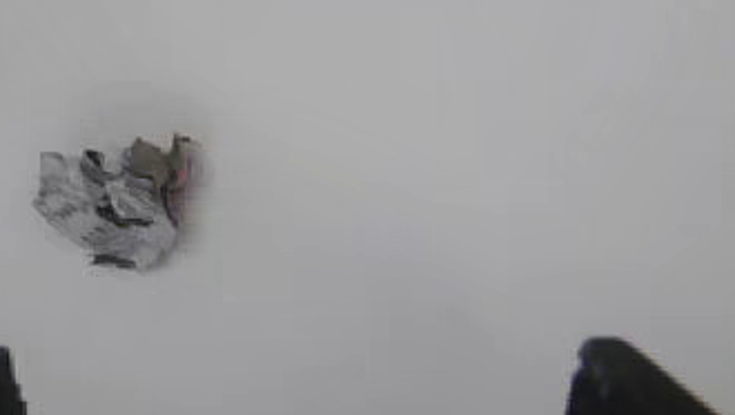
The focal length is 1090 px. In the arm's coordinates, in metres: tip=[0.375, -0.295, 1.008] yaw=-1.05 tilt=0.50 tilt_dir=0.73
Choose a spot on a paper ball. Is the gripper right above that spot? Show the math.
Paper ball: pixel (114, 204)
Going straight down, the gripper lands at: (360, 268)
Error right in the image: about -0.075 m
Error up in the image: about 0.021 m
Image right, in the arm's axes = (cos(yaw), sin(yaw)) = (cos(-1.05), sin(-1.05)) = (0.498, -0.867)
Image up, in the arm's axes = (-sin(yaw), cos(yaw)) = (0.867, 0.498)
Move = error right * image right + error up * image up = -0.075 * (0.498, -0.867) + 0.021 * (0.867, 0.498) = (-0.019, 0.075) m
Target = tip + move = (0.375, -0.295) + (-0.019, 0.075) = (0.356, -0.220) m
Length of the move = sqrt((-0.019)^2 + 0.075^2) = 0.077 m
Lined up (within 0.02 m)? 0.077 >= 0.02, so no
